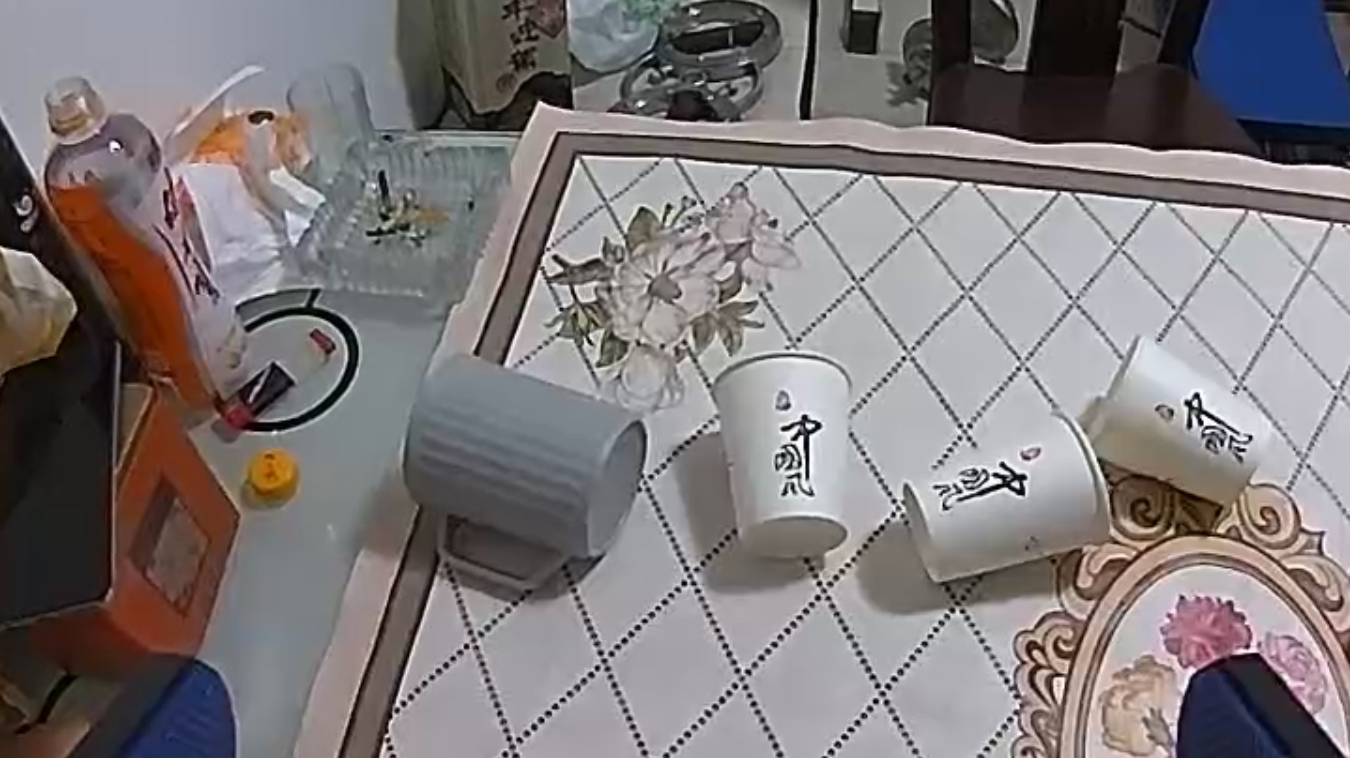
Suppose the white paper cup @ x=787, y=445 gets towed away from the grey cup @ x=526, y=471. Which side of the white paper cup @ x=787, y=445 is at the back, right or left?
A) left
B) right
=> A
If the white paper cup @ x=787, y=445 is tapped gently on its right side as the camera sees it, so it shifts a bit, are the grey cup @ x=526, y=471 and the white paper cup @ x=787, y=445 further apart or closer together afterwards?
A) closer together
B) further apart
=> A
